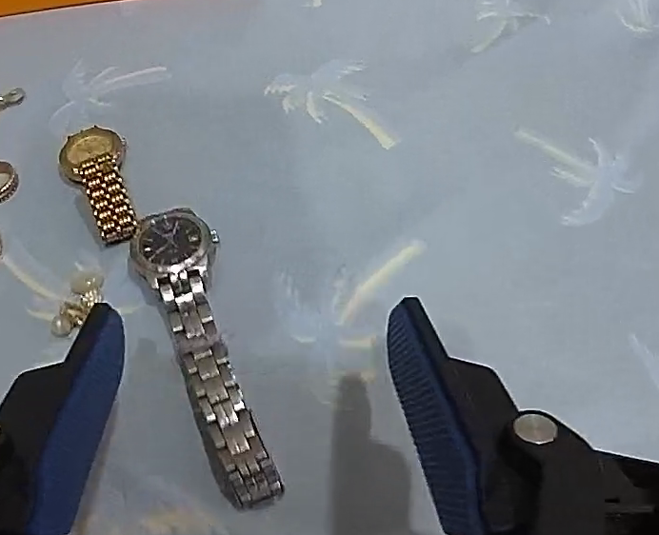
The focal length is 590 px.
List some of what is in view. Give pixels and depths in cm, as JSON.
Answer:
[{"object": "gold watch", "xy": [102, 179], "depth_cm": 17.6}, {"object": "silver watch", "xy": [197, 330], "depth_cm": 15.3}]

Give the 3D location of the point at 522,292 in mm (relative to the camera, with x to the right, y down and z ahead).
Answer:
(56, 9, 166)

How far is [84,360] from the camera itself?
0.316 ft

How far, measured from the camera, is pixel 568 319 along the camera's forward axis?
0.161 m

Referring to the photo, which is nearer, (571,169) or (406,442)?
(406,442)

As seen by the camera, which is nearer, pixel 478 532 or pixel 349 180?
pixel 478 532

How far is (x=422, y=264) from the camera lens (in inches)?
6.72

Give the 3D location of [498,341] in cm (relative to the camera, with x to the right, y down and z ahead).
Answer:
(4.6, 2.1, 15.7)

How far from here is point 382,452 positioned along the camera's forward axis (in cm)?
14.1

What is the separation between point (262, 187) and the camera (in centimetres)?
18.6

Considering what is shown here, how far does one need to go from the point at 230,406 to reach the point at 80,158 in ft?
0.335

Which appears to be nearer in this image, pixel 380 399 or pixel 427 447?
pixel 427 447

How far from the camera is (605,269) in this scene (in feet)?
0.557

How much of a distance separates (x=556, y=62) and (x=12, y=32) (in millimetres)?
248

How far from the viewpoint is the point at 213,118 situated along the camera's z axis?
203mm

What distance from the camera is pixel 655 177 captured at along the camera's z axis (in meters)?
0.190

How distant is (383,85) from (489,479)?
0.547ft

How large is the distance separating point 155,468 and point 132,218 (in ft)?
0.249
